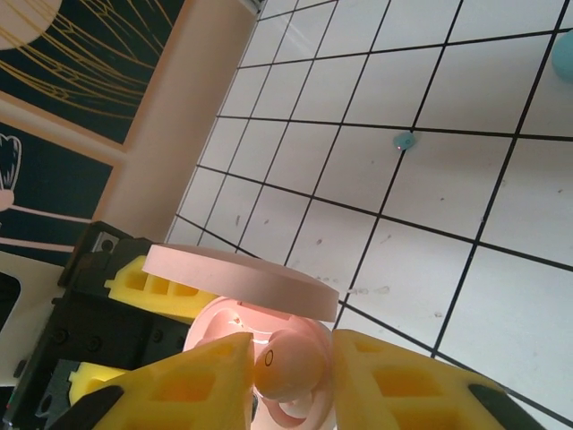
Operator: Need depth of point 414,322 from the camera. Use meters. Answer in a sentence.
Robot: In this image, the depth of point 414,322 is roughly 0.318 m.
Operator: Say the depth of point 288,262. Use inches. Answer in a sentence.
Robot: Point 288,262 lies at roughly 17.3 in from the camera.
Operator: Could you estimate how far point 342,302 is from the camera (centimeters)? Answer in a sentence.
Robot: Looking through the camera, point 342,302 is about 37.3 cm away.
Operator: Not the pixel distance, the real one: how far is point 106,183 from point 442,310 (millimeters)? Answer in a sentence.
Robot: Point 106,183 and point 442,310 are 589 mm apart.
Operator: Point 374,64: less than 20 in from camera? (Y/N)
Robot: Y
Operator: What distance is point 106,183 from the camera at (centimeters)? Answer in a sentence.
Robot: Point 106,183 has a depth from the camera of 63.9 cm.
